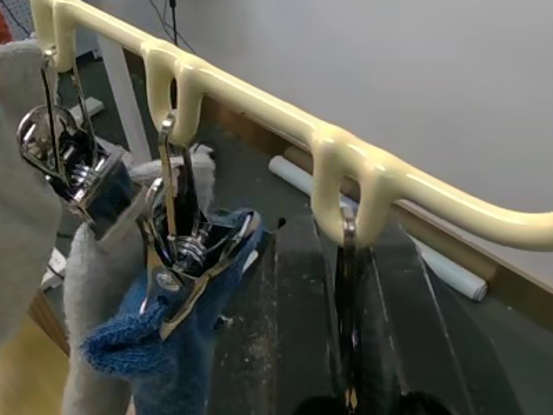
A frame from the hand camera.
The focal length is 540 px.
Is it more than 10 cm from the camera to pixel <362, 240>? (yes/no)
No.

In terms of distance to the camera, which is greater: pixel <330, 331> or pixel <190, 88>?
Pixel <190, 88>.

how far away is pixel <480, 350> from pixel <390, 297>
Around 1.2 cm.

Tell me the distance from the camera to pixel <229, 349>.
Around 6.7 cm.

Report the depth value at pixel <390, 297>.
Around 7.0 cm.

depth of pixel <498, 372>
Around 6.3 cm.

